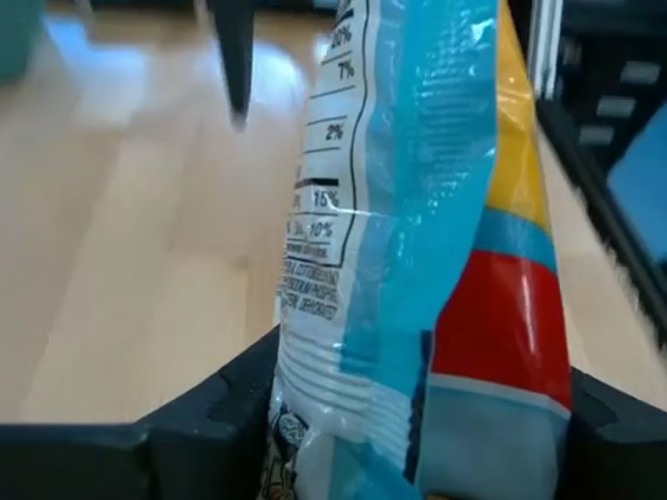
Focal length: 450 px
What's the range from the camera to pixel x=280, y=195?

~11.8 inches

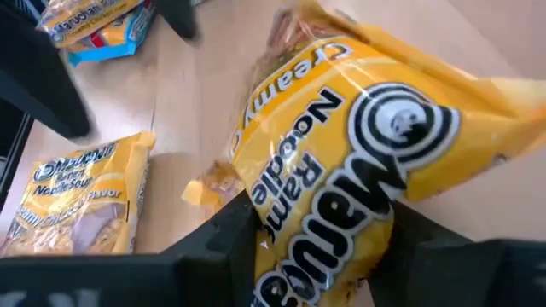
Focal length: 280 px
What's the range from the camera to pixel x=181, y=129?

~8.9 inches

